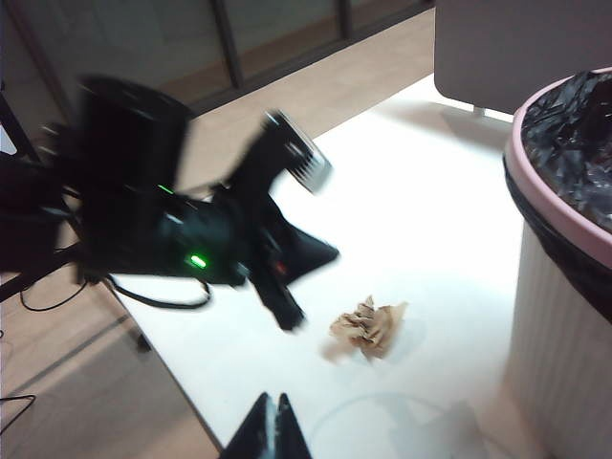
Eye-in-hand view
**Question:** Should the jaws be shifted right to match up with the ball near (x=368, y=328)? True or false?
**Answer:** True.

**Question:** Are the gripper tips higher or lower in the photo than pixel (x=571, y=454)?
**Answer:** Higher.

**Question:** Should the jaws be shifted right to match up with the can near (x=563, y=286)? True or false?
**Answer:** True.

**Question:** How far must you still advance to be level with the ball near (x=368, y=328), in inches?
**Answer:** 11.2 in.

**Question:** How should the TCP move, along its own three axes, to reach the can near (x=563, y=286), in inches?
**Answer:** 6.1 in right, 3.3 in down, 5.6 in forward.

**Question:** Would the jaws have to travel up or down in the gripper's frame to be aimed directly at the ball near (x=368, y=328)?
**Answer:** Down.

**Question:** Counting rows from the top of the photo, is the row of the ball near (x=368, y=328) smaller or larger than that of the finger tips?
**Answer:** Smaller.

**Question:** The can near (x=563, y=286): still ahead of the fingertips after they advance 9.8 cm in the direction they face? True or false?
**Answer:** True.

